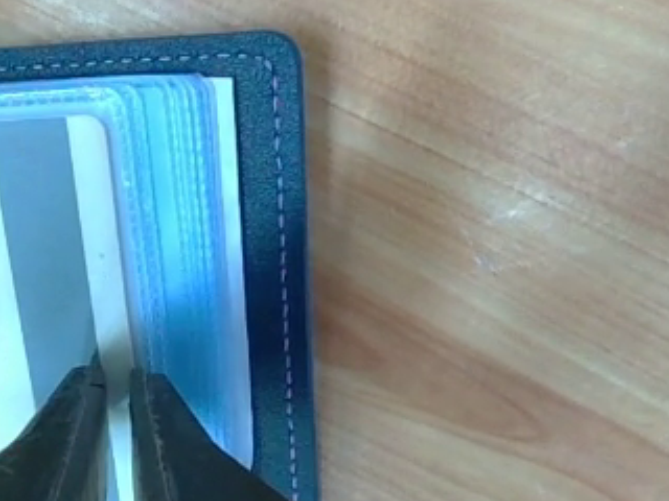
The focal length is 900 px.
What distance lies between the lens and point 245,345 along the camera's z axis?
144 millimetres

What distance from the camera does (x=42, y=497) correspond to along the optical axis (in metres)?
0.09

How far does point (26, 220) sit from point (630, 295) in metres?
0.09

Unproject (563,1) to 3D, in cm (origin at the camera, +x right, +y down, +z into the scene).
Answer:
(3.0, -3.4, 13.5)

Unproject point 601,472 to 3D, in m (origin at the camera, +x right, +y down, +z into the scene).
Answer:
(0.041, 0.036, 0.154)

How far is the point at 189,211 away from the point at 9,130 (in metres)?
0.03

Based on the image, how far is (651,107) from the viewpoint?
0.14m

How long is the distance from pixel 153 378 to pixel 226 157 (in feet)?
0.12

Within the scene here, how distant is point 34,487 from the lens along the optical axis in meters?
0.09

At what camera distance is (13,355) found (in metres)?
0.14

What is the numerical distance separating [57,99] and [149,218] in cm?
2.3

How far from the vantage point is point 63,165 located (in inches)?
5.23

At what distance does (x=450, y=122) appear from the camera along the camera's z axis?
5.51 inches

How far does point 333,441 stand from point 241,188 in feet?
0.16

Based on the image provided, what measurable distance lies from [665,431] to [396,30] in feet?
0.24

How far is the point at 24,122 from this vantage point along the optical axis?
5.12 inches

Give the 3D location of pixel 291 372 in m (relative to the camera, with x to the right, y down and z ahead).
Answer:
(-0.007, 0.020, 0.146)

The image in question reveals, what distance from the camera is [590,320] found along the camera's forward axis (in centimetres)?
14.8
